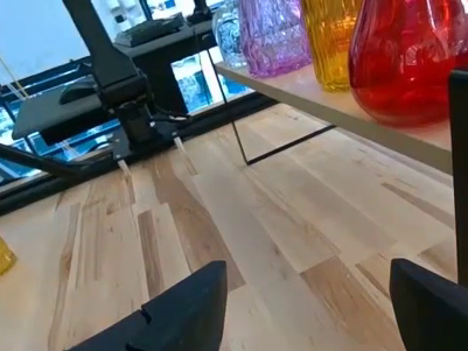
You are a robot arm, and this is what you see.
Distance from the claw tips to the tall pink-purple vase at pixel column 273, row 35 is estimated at 0.275 meters.
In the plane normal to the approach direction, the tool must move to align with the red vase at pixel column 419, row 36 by 0.051 meters right and 0.069 meters up.
